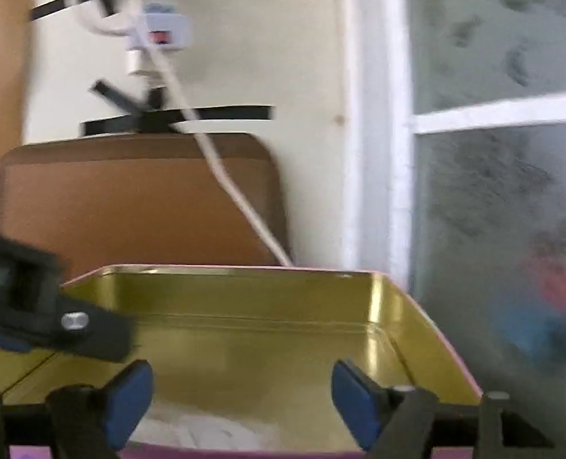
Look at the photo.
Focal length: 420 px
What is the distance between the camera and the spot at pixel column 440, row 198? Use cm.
46.1 centimeters
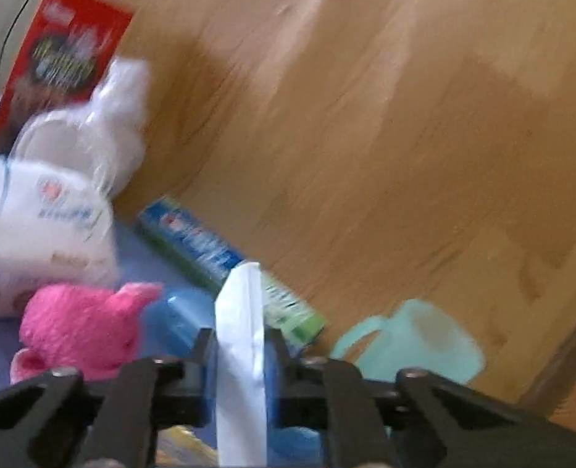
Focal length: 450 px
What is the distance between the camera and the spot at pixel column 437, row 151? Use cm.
39.7 centimeters
